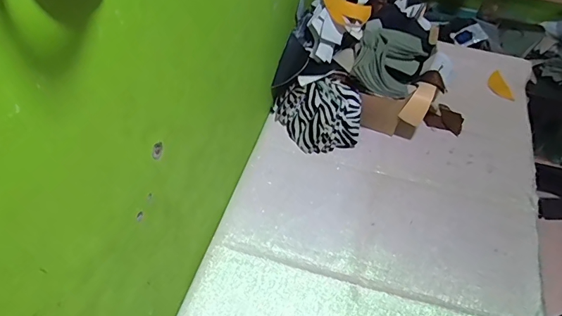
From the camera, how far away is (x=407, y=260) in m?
0.80

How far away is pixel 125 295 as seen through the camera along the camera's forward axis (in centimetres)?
50.3

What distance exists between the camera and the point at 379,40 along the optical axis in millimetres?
916

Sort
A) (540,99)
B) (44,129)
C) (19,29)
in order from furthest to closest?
(540,99) → (44,129) → (19,29)

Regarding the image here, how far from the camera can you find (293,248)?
80.7 cm

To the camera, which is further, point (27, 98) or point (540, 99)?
point (540, 99)

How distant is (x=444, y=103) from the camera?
1.02m

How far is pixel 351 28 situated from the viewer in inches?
38.07

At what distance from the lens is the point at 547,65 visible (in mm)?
1256

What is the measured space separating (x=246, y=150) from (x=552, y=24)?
116.6 centimetres

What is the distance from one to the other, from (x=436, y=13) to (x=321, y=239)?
38.49 inches

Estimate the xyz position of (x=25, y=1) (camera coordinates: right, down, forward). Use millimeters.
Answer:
(-154, -94, 262)

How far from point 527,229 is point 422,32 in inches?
19.47

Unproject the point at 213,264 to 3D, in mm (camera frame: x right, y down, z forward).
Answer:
(-120, 190, 773)

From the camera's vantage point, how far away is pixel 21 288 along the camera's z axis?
335mm

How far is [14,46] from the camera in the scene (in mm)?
265

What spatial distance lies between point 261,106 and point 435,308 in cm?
53.0

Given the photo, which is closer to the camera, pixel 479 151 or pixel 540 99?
pixel 479 151

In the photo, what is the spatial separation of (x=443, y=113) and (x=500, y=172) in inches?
7.65

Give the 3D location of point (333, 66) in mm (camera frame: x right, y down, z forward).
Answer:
(117, -203, 949)

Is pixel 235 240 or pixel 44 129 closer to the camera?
pixel 44 129

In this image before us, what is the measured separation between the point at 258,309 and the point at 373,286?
0.683ft

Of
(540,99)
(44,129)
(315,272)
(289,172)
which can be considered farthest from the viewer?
(540,99)
